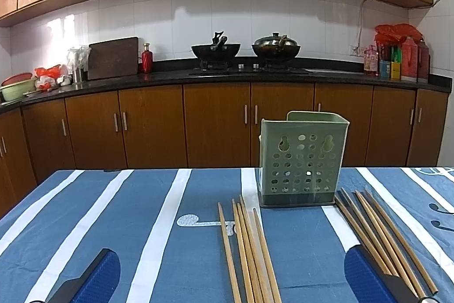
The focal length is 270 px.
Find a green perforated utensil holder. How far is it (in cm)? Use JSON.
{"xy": [302, 149], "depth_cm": 39.6}
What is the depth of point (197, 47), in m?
1.565
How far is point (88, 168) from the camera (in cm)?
158.7
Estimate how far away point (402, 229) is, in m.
0.359
